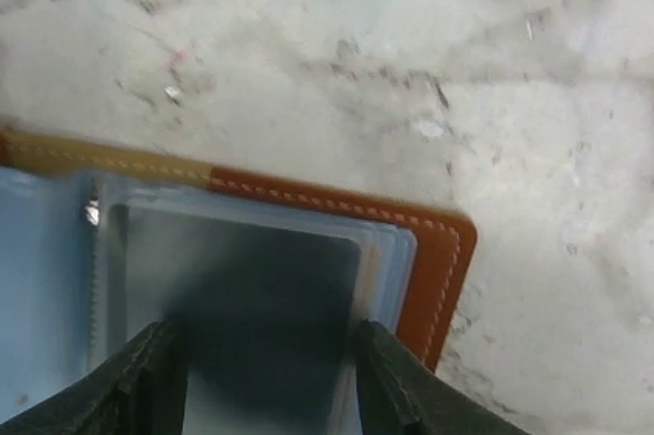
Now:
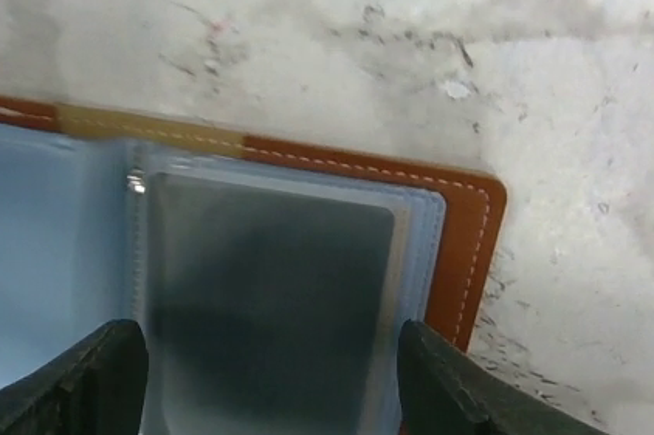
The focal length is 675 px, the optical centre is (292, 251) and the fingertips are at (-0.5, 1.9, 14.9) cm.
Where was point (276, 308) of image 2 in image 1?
[241, 346]
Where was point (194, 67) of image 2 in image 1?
[155, 96]
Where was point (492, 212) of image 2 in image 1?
[462, 251]
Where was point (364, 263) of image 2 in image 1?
[332, 296]
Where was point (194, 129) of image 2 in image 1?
[157, 160]
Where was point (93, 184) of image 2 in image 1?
[53, 220]
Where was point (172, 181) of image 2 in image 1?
[133, 213]
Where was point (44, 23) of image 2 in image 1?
out of view
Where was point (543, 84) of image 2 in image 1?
[518, 127]
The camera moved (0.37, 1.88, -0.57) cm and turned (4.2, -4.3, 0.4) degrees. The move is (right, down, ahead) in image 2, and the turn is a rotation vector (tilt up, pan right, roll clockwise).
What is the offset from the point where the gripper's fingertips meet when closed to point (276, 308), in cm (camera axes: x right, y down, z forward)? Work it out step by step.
Match in image 1: (241, 346)
Lens distortion: small
With the camera's turn undone = (241, 346) rotated by (-4.2, 4.3, -0.4) degrees = (292, 397)
Parallax in y = 397 - 308 = 89 px
Pixels from centre = 397 - 251 = 146 px
Depth = (focal length · move down - pixels from centre · move ahead) / parallax = (675 · 1.88 - 146 · (-0.57)) / 89 = (1269 - (-83.22)) / 89 = 1352.22 / 89 = 15.2 cm
Right of the camera = (x - centre x) · depth / focal length = (276 - 292) · 15.2 / 675 = -0.4 cm
Down from the camera = (y - centre y) · depth / focal length = (308 - 251) · 15.2 / 675 = 1.3 cm
Offset = (right, down, depth) - fingertips = (-0.4, 1.3, 15.2) - (-0.5, 1.9, 14.9) = (0.1, -0.6, 0.3) cm
Between the fingers? maybe
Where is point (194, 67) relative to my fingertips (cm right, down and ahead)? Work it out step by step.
Match in image 1: (155, 96)
Lens distortion: small
With the camera's turn undone = (155, 96) rotated by (-4.2, 4.3, -0.4) degrees = (208, 150)
Parallax in y = 150 - 67 = 83 px
Pixels from centre = 150 - 251 = -101 px
Depth = (focal length · move down - pixels from centre · move ahead) / parallax = (675 · 1.88 - (-101) · (-0.57)) / 83 = (1269 - 57.57) / 83 = 1211.43 / 83 = 14.6 cm
Right of the camera = (x - centre x) · depth / focal length = (194 - 292) · 14.6 / 675 = -2.1 cm
Down from the camera = (y - centre y) · depth / focal length = (67 - 251) · 14.6 / 675 = -4.0 cm
Offset = (right, down, depth) - fingertips = (-2.1, -4.0, 14.6) - (-0.5, 1.9, 14.9) = (-1.6, -5.9, -0.3) cm
Between the fingers? no
